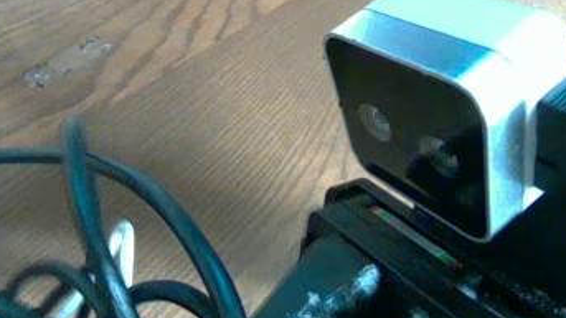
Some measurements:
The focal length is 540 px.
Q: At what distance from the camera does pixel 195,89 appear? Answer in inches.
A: approx. 18.6 inches
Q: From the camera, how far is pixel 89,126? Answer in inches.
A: approx. 15.4 inches
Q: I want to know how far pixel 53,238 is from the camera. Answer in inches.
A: approx. 13.2 inches
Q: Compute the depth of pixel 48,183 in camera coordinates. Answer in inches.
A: approx. 13.8 inches
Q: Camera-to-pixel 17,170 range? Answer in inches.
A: approx. 13.4 inches
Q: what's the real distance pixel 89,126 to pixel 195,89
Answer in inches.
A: approx. 4.3 inches
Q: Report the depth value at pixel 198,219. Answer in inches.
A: approx. 16.0 inches
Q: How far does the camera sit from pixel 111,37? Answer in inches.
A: approx. 17.5 inches
